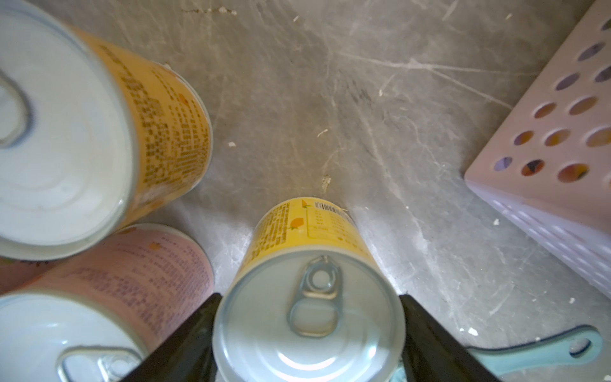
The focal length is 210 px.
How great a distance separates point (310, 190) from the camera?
0.134 meters

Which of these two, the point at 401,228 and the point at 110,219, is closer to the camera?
the point at 110,219

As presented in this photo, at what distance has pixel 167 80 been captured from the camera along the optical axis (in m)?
0.097

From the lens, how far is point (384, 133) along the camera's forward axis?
128mm

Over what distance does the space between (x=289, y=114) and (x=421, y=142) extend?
0.082 metres

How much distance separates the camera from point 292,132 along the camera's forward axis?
126 millimetres

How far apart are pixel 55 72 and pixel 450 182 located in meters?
0.183

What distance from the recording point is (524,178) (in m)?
0.095

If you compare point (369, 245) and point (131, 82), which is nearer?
point (131, 82)

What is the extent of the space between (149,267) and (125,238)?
0.090 ft

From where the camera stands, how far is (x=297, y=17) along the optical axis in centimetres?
11.4

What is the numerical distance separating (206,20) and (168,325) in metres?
0.142

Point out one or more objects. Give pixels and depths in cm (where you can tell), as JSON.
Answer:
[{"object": "yellow can", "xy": [304, 228]}, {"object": "pink can", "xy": [132, 261], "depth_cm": 10.1}, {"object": "orange can", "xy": [159, 126], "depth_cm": 7.9}]

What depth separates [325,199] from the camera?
0.445 feet

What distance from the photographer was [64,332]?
0.079m

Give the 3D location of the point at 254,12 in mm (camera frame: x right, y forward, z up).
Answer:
(-28, 113, 86)

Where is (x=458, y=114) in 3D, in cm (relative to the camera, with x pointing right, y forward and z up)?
(9.0, 12.7, 3.9)
